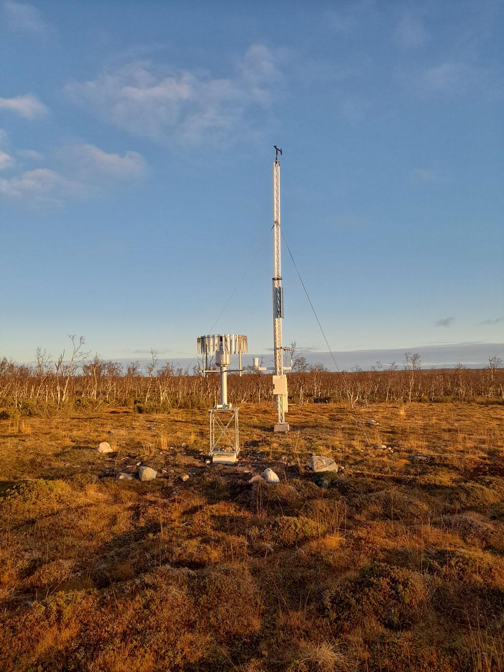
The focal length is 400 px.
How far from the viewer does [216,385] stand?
169ft

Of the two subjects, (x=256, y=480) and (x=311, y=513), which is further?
(x=256, y=480)

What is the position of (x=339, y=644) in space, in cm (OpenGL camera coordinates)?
(105, -370, -481)

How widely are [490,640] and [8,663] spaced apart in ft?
18.2

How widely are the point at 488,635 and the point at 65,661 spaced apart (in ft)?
16.3

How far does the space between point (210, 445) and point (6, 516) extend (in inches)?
272

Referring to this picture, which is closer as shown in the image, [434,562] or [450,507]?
[434,562]

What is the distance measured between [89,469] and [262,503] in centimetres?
631

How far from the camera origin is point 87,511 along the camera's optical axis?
363 inches

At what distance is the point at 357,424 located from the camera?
21.6 m

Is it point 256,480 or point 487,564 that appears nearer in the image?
point 487,564

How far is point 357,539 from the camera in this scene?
7781mm

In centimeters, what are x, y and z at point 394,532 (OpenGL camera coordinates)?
(287, -393, -805)

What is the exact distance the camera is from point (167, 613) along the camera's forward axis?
5.30m

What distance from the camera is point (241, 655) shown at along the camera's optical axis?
15.5 ft

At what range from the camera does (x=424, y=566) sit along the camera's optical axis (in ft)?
21.5

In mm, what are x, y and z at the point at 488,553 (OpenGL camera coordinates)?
(4136, -3806, -7008)

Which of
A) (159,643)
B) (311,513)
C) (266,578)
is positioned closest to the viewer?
(159,643)

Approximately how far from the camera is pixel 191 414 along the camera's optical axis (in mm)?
28047

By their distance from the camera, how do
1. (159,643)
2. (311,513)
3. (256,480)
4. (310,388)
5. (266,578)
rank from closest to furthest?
(159,643), (266,578), (311,513), (256,480), (310,388)

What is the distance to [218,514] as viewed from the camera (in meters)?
9.20

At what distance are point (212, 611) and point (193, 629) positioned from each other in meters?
0.37

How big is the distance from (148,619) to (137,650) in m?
0.51
